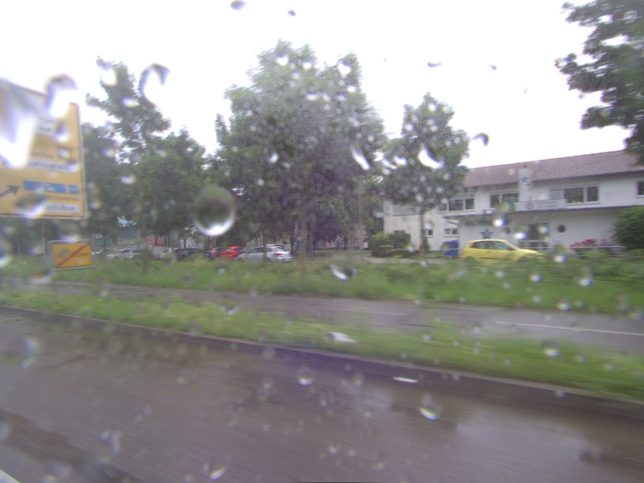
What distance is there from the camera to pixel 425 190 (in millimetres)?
17107

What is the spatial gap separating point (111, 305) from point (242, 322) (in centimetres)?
439

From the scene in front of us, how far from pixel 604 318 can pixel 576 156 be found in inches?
1484

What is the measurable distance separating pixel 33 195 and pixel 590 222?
2880 cm

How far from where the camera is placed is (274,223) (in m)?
23.5

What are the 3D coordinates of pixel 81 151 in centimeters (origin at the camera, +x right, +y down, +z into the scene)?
(-887, -319, 1492)

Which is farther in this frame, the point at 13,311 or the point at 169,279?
the point at 169,279

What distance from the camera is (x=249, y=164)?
21974 mm

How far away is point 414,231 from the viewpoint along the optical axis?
41.2m

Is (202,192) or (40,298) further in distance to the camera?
(202,192)

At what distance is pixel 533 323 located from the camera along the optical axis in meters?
6.55

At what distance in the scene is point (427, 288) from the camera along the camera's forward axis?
9984 mm

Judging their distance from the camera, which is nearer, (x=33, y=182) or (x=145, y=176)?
(x=33, y=182)

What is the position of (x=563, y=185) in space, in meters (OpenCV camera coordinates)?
(20.60, -4.61, 33.21)

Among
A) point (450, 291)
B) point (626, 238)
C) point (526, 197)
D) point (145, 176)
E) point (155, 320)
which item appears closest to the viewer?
point (155, 320)

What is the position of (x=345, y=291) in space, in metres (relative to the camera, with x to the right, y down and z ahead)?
(0.64, 1.31, 10.73)

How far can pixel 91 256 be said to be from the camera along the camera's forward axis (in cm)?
1056

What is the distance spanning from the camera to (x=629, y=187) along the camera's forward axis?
30.5 metres

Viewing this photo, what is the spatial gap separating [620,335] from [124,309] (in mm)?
8961

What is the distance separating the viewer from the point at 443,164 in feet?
54.1

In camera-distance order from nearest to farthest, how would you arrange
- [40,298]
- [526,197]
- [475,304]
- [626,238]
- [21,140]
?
[475,304]
[40,298]
[21,140]
[626,238]
[526,197]

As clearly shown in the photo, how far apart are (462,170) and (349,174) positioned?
23.5 feet

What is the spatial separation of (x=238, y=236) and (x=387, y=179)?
108ft
